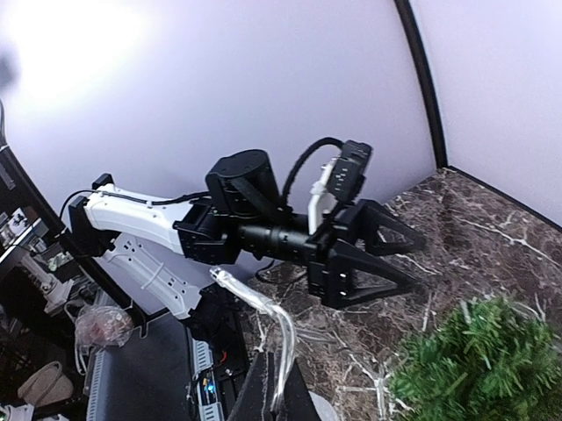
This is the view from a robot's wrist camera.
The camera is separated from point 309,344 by 544 mm.
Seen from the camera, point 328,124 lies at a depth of 696 mm.
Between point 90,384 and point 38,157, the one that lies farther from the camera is point 90,384.
